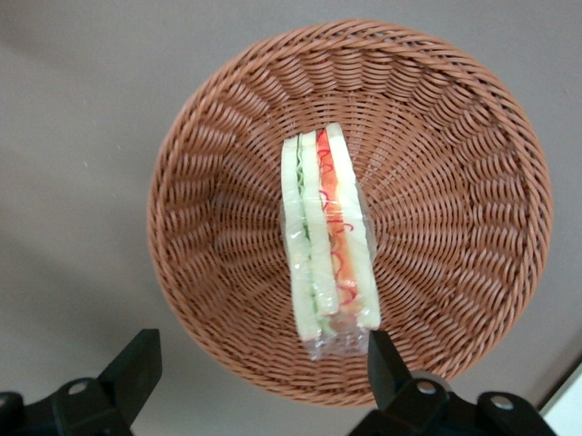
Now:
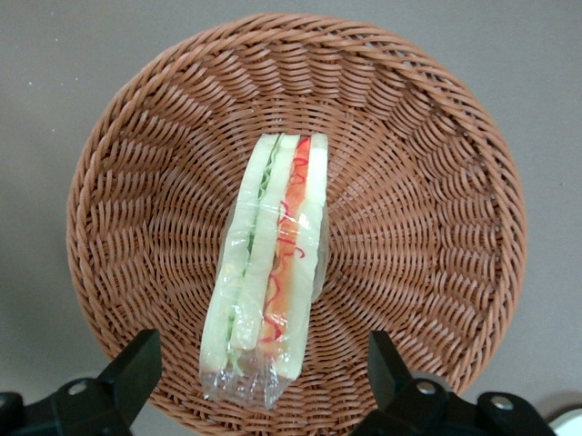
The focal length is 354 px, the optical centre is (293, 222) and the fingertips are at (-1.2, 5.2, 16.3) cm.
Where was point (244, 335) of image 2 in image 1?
[328, 304]
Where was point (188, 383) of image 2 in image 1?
[288, 366]
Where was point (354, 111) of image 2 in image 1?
[354, 93]
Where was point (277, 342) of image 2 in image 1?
[355, 301]
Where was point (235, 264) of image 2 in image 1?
[301, 252]
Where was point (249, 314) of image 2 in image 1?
[326, 286]
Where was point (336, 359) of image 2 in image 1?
[406, 310]
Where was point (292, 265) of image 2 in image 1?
[346, 239]
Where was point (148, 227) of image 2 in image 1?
[214, 248]
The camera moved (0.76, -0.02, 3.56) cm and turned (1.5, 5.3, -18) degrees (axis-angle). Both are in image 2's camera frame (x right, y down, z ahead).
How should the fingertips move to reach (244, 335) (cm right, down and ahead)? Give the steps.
Match in image 1: (328, 304)
Lens distortion: small
With the camera's turn undone = (328, 304) rotated by (-1.5, -5.3, 18) degrees = (267, 315)
Parallax in x = 267 − 244 = 23 px
Pixels from centre = 267 − 293 = -26 px
Depth = (focal length × move right − pixels from centre × move ahead) / parallax = (354 × 0.76 − (-26) × 3.56) / 23 = (269.04 − (-92.56)) / 23 = 361.6 / 23 = 15.7 cm
Right of the camera = (x − centre x) × depth / focal length = (244 − 293) × 15.7 / 354 = -2.2 cm
Down from the camera = (y − centre y) × depth / focal length = (335 − 222) × 15.7 / 354 = 5.0 cm
From the fingertips = (right, down, depth) − fingertips = (-2.2, 5.0, 15.7) − (-1.2, 5.2, 16.3) = (-1.0, -0.2, -0.6) cm
Between the fingers? yes
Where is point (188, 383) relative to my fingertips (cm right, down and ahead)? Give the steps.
Match in image 1: (288, 366)
Lens distortion: small
With the camera's turn undone = (288, 366) rotated by (-1.5, -5.3, 18) degrees = (209, 365)
Parallax in x = 209 − 188 = 21 px
Pixels from centre = 209 − 293 = -84 px
Depth = (focal length × move right − pixels from centre × move ahead) / parallax = (354 × 0.76 − (-84) × 3.56) / 21 = (269.04 − (-299.04)) / 21 = 568.08 / 21 = 27.1 cm
Right of the camera ≈ -8.1 cm
Down from the camera ≈ 12.4 cm
From the fingertips = (right, down, depth) − fingertips = (-8.1, 12.4, 27.1) − (-1.2, 5.2, 16.3) = (-6.9, 7.2, 10.8) cm
Between the fingers? no
